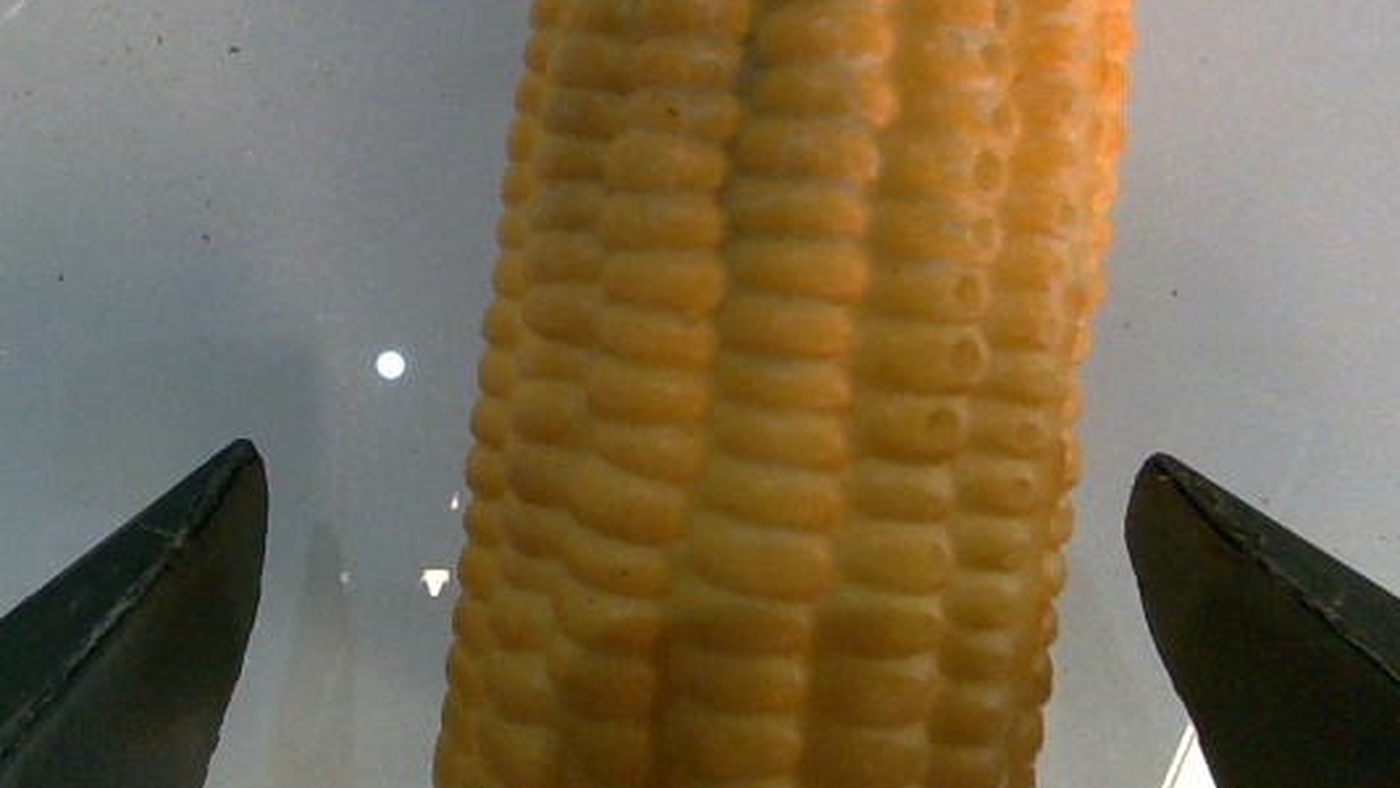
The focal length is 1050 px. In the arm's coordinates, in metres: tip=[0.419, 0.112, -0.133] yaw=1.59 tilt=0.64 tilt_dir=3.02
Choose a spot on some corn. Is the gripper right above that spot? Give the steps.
Corn: pixel (823, 269)
Where the gripper would land: (692, 486)
Gap right in the image ≈ 0.001 m
Gap up in the image ≈ 0.018 m
Image right, in the arm's axes = (cos(yaw), sin(yaw)) = (cos(1.59), sin(1.59)) = (-0.019, 1.000)
Image up, in the arm's axes = (-sin(yaw), cos(yaw)) = (-1.000, -0.019)
Move = gap right × image right + gap up × image up = 0.001 × (-0.019, 1.000) + 0.018 × (-1.000, -0.019) = (-0.018, 0.001) m
Target = tip + move = (0.419, 0.112) + (-0.018, 0.001) = (0.401, 0.113) m
Length of the move = √((-0.018)² + 0.001²) = 0.018 m
Lined up (within 0.02 m)? 0.018 < 0.02, so yes
